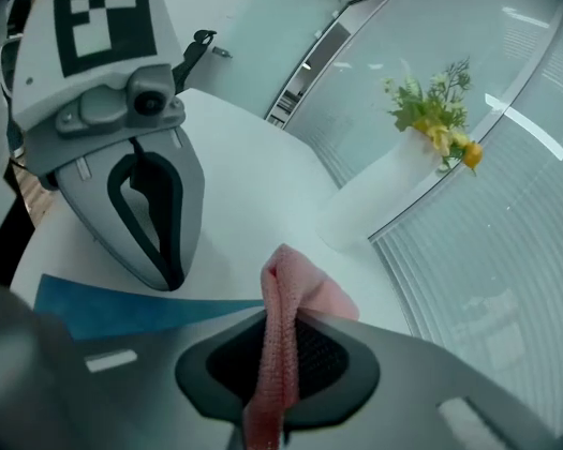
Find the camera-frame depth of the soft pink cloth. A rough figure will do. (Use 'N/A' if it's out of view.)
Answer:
about 92 mm
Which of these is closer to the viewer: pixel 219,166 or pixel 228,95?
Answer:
pixel 219,166
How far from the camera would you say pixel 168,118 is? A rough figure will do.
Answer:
about 84 mm
